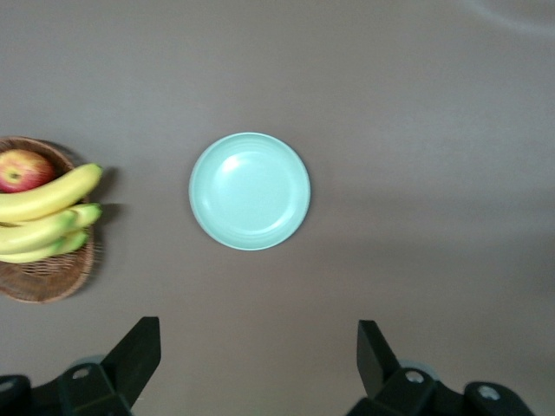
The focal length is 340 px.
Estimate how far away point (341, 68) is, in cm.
56.5
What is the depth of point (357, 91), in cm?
57.2
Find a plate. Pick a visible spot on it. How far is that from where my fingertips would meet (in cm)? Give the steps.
Where the fingertips would meet: at (259, 338), depth ~ 16.4 cm
Plate: at (249, 185), depth ~ 58.3 cm
Forward = object depth - fingertip depth = 58.3 - 16.4 = 41.9 cm
Right of the fingertips ~ -4.3 cm
Down from the fingertips ~ -10.7 cm
Distance = sqrt(forward**2 + right**2 + down**2) = sqrt(41.9**2 + (-4.3)**2 + (-10.7)**2) = 43.5 cm
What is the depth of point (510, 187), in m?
0.610
